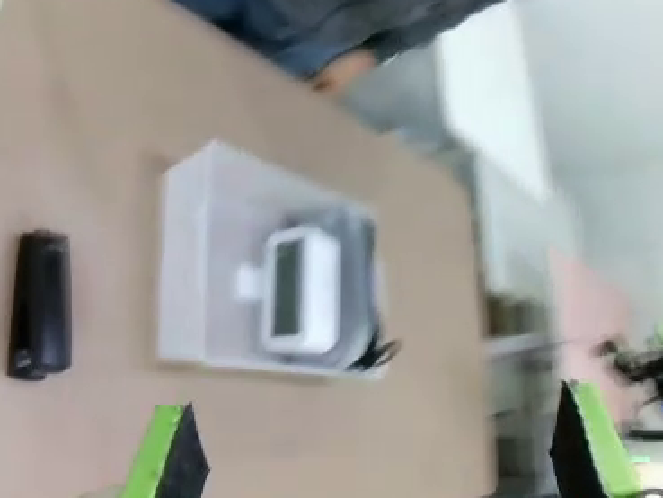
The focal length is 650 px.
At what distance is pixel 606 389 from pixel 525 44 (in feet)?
4.51

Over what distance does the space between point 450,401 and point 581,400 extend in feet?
3.12

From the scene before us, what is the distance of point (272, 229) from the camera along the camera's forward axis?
0.76 m

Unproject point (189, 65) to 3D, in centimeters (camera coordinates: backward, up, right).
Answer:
(-70.3, 20.6, -16.0)

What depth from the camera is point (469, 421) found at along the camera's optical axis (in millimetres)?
1081

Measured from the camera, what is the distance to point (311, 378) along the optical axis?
0.77 metres

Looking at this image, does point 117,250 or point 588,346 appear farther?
point 588,346

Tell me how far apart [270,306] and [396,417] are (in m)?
0.30

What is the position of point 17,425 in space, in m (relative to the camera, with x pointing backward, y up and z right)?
(-0.470, -0.144, -0.252)

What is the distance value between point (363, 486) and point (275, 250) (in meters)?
0.34

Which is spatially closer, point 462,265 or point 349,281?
point 349,281

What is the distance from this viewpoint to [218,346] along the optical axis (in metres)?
0.66

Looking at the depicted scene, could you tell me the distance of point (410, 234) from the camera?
1.03 metres

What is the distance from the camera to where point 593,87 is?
104.26 inches

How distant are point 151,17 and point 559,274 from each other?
1.62 meters

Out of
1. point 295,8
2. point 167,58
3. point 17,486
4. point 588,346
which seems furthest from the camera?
point 588,346

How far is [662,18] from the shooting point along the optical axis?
2171 millimetres

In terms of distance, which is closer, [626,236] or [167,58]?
[167,58]

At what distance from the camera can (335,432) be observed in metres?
0.79

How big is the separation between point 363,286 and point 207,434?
0.763ft

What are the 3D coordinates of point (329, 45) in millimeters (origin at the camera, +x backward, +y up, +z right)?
(-892, 287, -2)

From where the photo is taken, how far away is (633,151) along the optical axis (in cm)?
312.0

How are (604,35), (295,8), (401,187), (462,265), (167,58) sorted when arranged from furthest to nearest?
(604,35)
(462,265)
(401,187)
(295,8)
(167,58)
